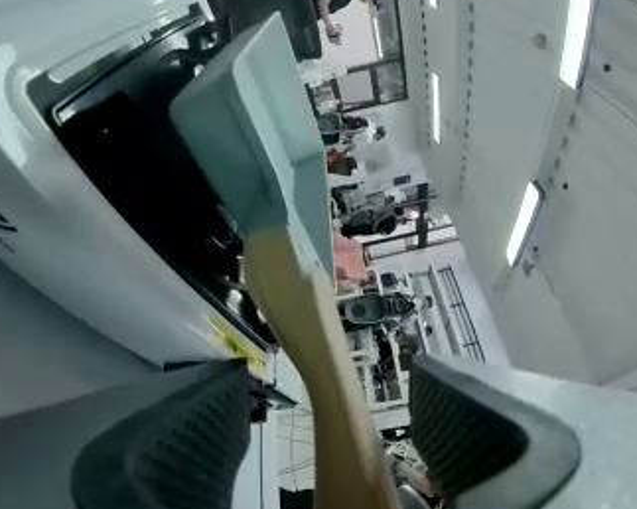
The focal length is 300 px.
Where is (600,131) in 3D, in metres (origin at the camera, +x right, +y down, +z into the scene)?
(2.071, -0.851, 1.541)

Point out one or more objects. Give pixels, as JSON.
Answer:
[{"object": "wooden handle", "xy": [292, 308]}]

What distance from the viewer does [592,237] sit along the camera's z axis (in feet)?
6.400

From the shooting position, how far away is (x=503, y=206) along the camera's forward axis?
3531 mm

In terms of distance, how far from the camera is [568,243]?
7.532 ft

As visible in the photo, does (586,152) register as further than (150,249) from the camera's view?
Yes

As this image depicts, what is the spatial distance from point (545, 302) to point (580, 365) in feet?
2.650

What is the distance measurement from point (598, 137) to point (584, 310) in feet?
5.271

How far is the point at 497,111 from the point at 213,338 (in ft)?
13.029

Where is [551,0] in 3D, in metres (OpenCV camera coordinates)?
(1.863, -1.984, 1.470)

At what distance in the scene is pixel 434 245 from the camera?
4935 millimetres

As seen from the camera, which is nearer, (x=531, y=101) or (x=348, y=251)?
(x=531, y=101)

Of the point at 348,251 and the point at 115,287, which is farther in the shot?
the point at 348,251

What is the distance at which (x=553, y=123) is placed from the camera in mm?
1865

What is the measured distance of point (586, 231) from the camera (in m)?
2.006

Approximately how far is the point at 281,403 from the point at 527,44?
335.4cm

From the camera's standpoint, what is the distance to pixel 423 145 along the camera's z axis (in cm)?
449.4

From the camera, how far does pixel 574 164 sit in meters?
1.941
